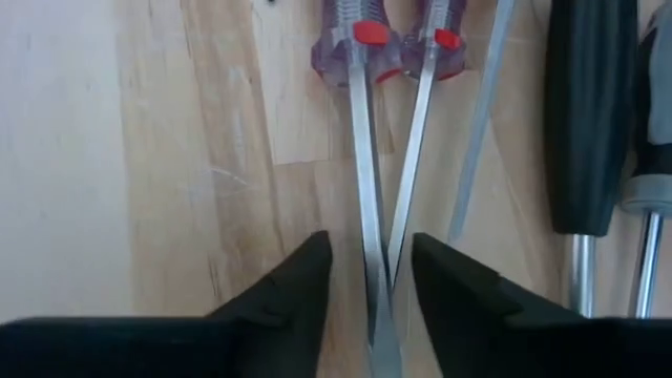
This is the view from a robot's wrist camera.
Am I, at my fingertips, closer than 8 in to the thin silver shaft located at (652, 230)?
Yes.
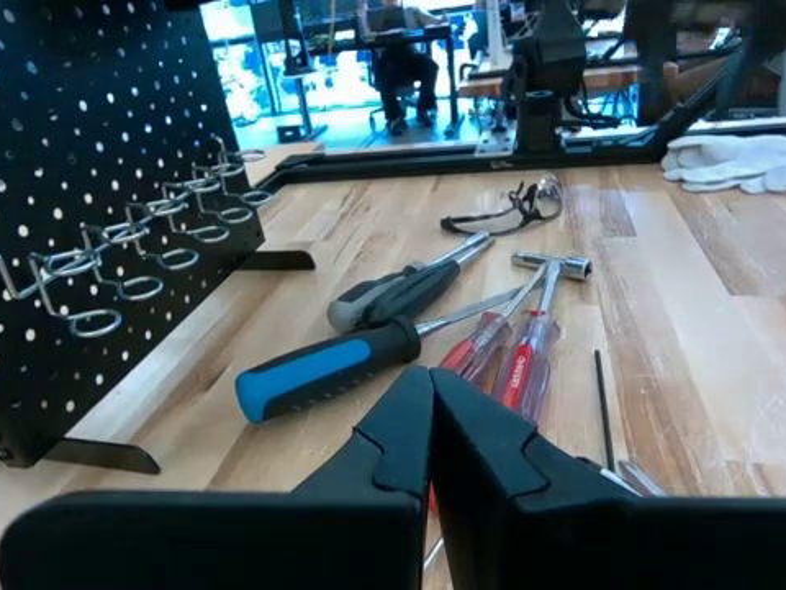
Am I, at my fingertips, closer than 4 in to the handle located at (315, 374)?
No.
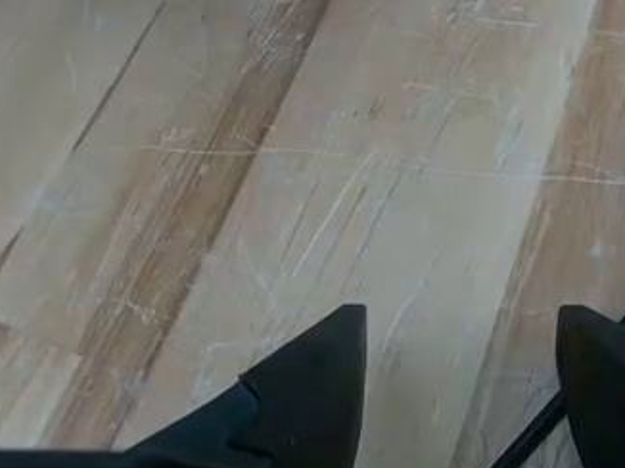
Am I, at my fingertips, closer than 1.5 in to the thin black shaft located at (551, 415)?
Yes.
